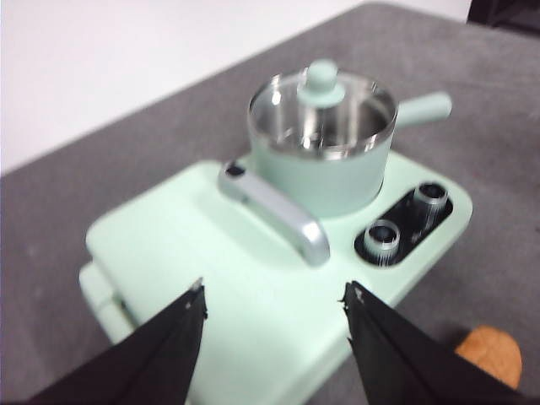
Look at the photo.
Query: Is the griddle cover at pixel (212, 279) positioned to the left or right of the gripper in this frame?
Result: With respect to the fingers, the griddle cover at pixel (212, 279) is located on the left.
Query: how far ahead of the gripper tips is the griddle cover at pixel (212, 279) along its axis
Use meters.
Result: The axial distance from the jaws to the griddle cover at pixel (212, 279) is 0.183m.
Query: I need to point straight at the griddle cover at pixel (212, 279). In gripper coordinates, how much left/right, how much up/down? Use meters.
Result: Aligning the claw with the griddle cover at pixel (212, 279) in the end effector's frame takes 0.057m to the left and 0.108m down.
